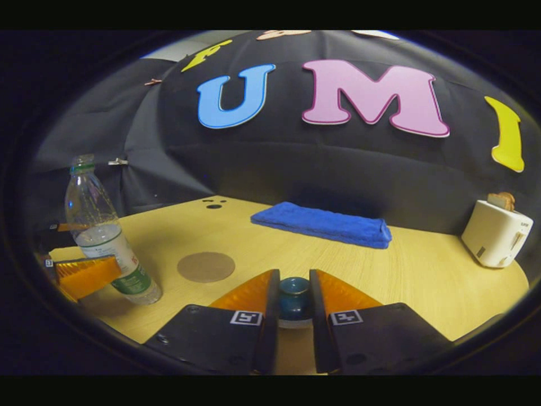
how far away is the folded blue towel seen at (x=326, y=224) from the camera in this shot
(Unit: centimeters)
The folded blue towel seen at (x=326, y=224) sits about 42.4cm away.
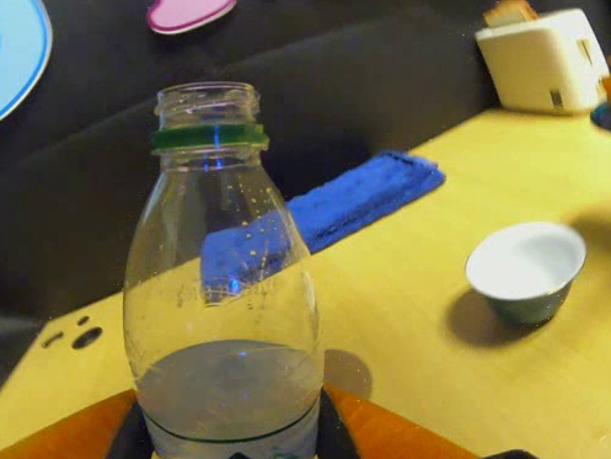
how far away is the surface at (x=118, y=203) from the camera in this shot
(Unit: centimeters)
The surface at (x=118, y=203) sits about 46.3cm away.
